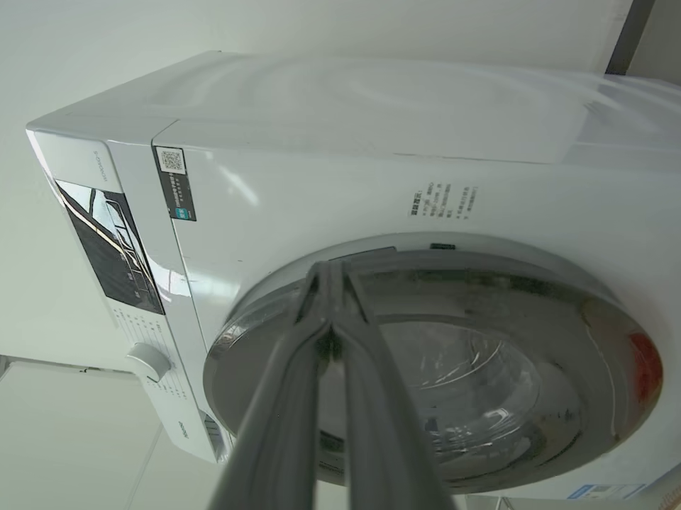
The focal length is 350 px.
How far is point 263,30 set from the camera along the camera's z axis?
72.6 centimetres

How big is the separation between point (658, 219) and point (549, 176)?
0.11 metres

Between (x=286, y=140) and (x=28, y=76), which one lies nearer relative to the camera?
(x=286, y=140)

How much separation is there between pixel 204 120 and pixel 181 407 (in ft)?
1.42

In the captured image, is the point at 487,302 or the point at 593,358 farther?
the point at 593,358

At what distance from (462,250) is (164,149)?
0.26 metres

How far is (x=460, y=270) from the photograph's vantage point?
0.27 meters

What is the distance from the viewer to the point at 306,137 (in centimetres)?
29.5

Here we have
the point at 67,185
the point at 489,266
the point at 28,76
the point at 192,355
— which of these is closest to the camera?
the point at 489,266

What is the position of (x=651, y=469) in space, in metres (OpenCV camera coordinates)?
(0.493, 0.342, 0.550)

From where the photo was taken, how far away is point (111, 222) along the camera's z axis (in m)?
0.32

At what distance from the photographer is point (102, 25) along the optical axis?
0.77 metres

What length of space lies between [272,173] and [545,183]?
0.693 ft

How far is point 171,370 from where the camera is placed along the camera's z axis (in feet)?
1.53

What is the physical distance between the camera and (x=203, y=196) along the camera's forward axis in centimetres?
29.2

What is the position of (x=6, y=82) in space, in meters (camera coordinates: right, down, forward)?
(-0.903, -0.468, 0.863)

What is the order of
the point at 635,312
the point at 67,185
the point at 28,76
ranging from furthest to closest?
the point at 28,76
the point at 635,312
the point at 67,185

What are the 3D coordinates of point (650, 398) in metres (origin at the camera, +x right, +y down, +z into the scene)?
(0.320, 0.148, 0.362)

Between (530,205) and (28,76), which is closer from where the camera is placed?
(530,205)

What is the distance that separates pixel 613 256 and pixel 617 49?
66.8cm

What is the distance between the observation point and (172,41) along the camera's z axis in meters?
0.78

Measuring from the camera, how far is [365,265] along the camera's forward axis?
0.28 metres

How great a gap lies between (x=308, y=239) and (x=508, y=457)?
435 millimetres
